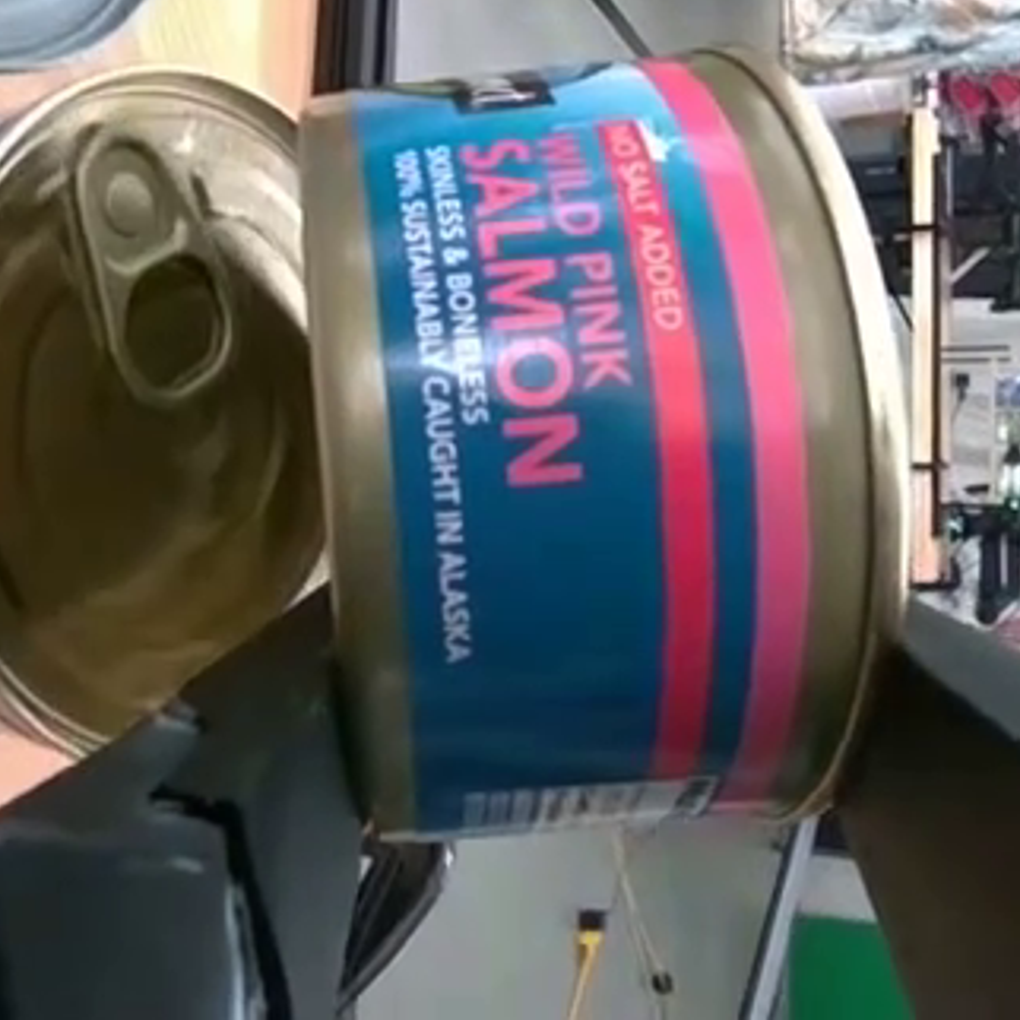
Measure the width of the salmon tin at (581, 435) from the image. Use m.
0.045 metres
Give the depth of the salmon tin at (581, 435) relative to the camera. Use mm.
78 millimetres
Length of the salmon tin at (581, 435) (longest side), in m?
0.069 metres
